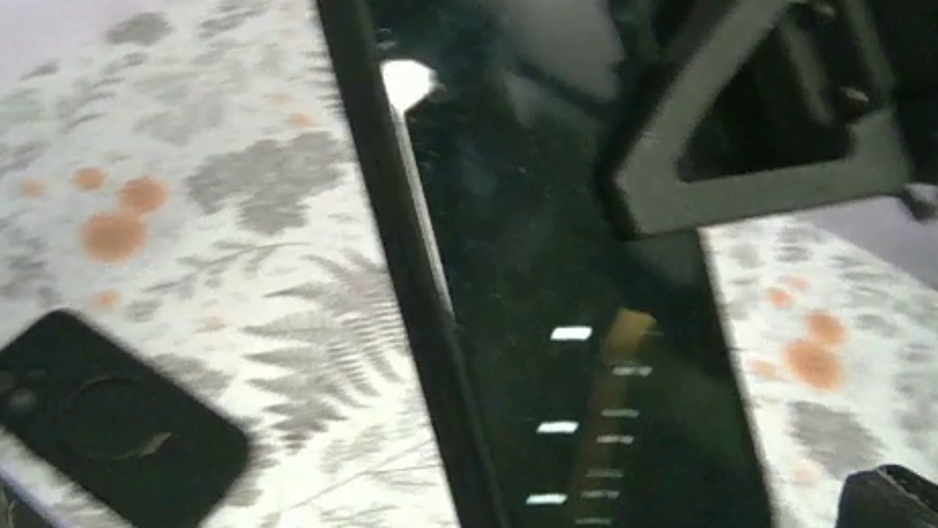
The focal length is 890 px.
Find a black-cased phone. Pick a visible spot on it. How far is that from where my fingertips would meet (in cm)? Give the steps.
Where the fingertips would meet: pixel (424, 514), depth ≈ 9.5 cm
Black-cased phone: pixel (113, 423), depth ≈ 47.2 cm
Forward = object depth − fingertip depth = 47.2 − 9.5 = 37.7 cm
Right of the fingertips ≈ -16.0 cm
Down from the fingertips ≈ 8.8 cm
Distance = √(forward² + right² + down²) = √(37.7² + (-16.0)² + 8.8²) = 41.9 cm
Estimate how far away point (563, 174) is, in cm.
16.1
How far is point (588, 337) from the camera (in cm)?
15.9
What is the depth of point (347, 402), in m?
0.521
